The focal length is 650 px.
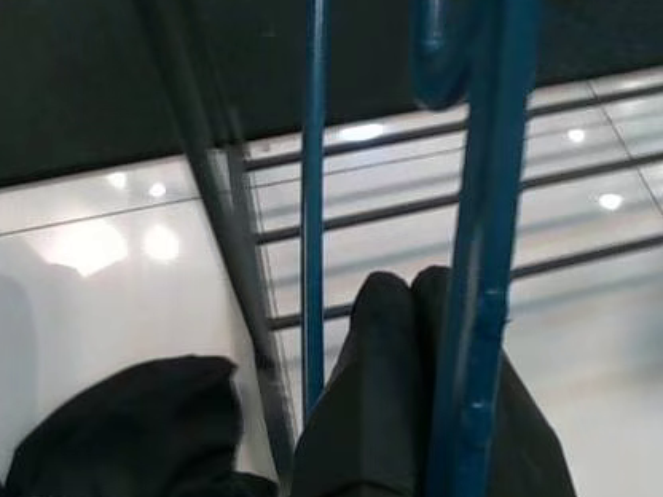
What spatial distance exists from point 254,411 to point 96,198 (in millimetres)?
365

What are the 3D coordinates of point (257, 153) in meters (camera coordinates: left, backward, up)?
(0.102, -0.897, 0.132)

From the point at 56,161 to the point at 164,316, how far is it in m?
0.28

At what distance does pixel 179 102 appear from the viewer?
14.09 inches

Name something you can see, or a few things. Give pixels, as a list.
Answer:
- blue hanger [483, 231]

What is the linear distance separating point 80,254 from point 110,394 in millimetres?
212

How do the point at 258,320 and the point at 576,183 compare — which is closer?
the point at 258,320

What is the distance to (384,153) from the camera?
885 millimetres

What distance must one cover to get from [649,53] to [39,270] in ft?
3.01

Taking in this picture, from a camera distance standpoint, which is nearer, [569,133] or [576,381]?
[576,381]

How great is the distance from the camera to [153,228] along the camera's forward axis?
33.00 inches

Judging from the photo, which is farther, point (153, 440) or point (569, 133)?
point (569, 133)

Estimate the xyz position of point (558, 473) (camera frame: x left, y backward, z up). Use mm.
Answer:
(-26, -73, -25)

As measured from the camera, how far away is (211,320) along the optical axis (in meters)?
0.77

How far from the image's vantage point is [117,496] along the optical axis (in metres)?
0.64

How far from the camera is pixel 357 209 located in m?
0.84

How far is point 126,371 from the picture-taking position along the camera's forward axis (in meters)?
0.71

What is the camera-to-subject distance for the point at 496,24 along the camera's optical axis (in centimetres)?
6.3
